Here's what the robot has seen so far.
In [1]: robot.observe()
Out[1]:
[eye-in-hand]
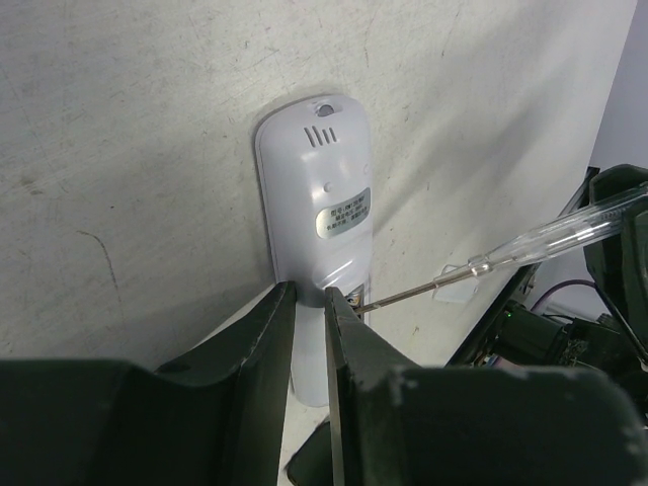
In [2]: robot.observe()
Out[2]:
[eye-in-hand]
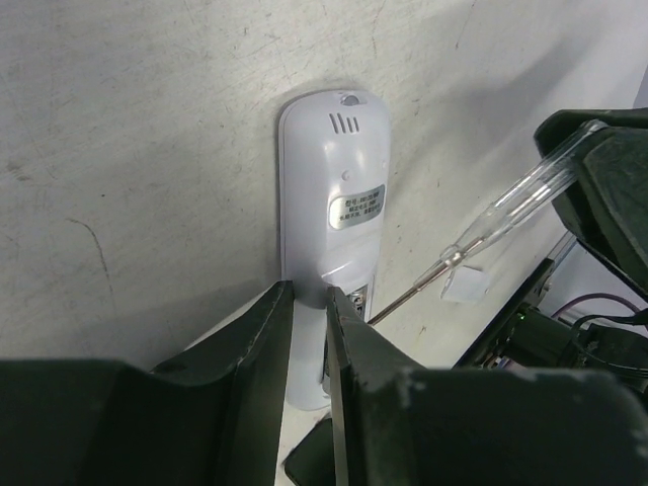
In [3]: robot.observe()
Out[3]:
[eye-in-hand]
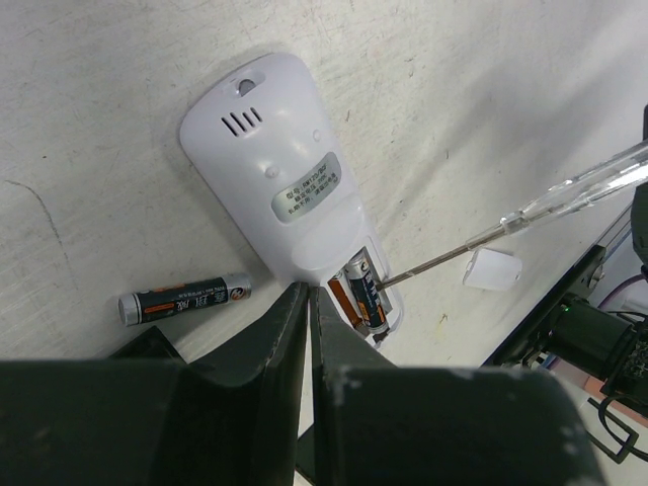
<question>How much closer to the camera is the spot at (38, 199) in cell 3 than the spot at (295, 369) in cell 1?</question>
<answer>0.080 metres</answer>
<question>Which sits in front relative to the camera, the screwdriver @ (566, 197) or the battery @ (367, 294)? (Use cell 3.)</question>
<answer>the screwdriver</answer>
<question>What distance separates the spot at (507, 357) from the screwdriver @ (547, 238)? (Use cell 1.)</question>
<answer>0.334 metres</answer>
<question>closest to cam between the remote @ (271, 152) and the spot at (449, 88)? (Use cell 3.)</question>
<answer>the remote @ (271, 152)</answer>
